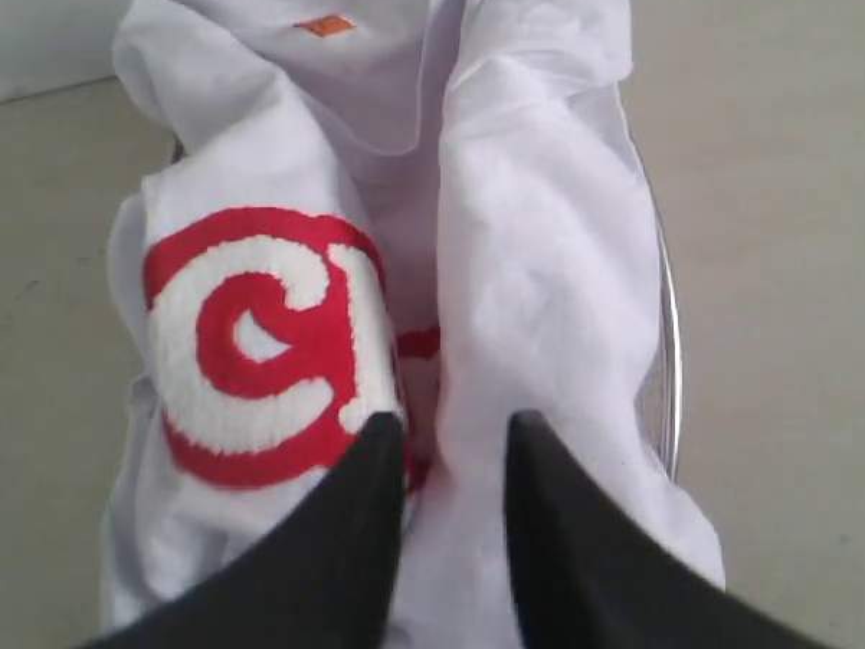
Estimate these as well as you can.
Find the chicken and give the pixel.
The camera can't see the chicken from here.
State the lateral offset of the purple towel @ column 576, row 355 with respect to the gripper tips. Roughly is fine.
There isn't a purple towel in this view.
